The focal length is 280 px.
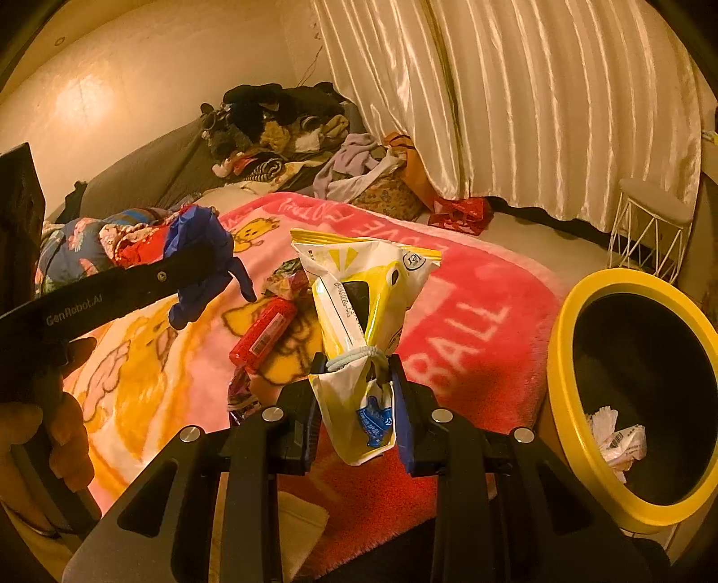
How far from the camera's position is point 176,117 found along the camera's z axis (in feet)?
5.00

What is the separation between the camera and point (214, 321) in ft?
1.08

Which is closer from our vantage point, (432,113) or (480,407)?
(480,407)

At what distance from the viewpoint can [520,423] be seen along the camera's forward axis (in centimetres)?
17.2

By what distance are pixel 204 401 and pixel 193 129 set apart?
7.256 ft

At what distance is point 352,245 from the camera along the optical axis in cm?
13.2

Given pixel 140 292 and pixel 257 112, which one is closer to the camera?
pixel 140 292

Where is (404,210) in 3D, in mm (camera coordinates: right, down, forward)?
(265, -472, 1484)

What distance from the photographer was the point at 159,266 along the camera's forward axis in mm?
111

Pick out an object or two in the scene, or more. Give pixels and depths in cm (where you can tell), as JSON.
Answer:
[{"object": "blanket", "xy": [471, 314], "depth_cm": 26.2}, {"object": "white wire stool", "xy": [651, 233]}]

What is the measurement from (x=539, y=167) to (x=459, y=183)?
17.94 inches

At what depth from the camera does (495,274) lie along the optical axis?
29.2 cm

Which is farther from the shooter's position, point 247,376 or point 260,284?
point 260,284

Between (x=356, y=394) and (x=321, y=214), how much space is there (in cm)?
48.3

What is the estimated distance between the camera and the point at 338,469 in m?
0.17

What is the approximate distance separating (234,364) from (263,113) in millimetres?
1691

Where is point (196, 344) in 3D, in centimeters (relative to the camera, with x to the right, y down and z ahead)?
(-19.9, 6.2, 29.4)

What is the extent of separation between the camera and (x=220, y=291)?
6.07 inches
